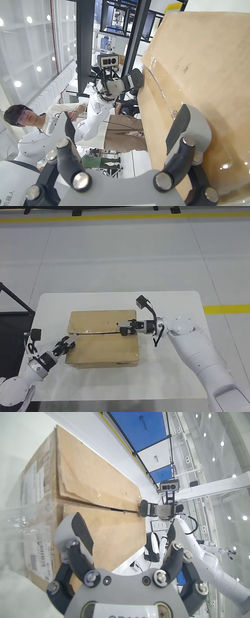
Seen from the camera, pixel (48,172) lies at a depth of 0.072 meters.
Seen from the camera, pixel (152,62) lies at a depth of 0.255 meters.
Seen from the camera, the box near (213,71) lies at a depth of 0.105 meters.
Seen from the camera, pixel (54,153) lies at a depth of 0.077 meters.
Seen from the camera, pixel (207,29) lies at a depth of 0.118 meters.
Seen from the camera, pixel (22,205) lies at a depth of 0.305 meters.
Relative to the camera, pixel (32,182) sits at a depth of 0.366 meters.
